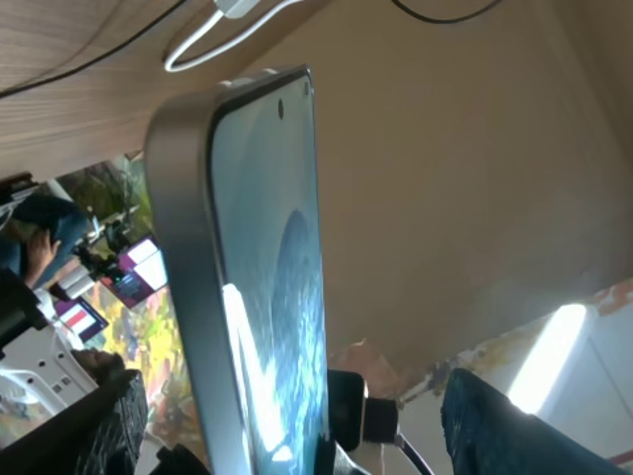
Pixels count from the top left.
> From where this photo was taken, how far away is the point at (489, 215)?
Roughly 85.6 centimetres.
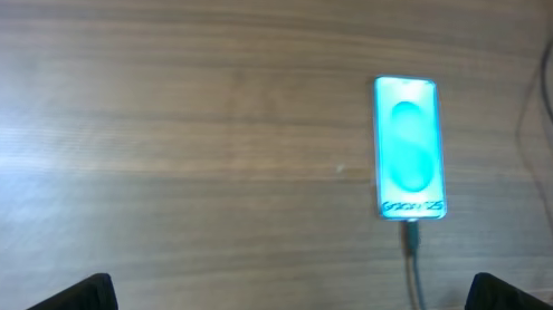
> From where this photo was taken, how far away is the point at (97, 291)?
Roughly 8.7 centimetres.
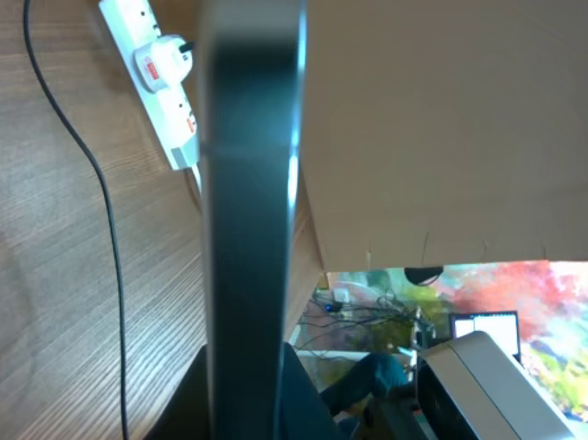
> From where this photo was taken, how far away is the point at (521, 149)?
Roughly 77.9 centimetres.
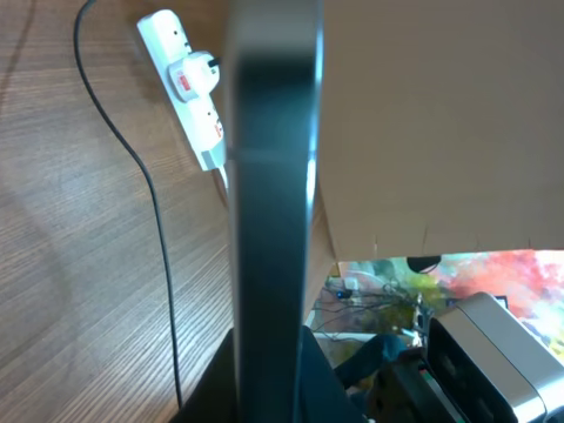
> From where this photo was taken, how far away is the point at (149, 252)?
Roughly 43.2 centimetres.
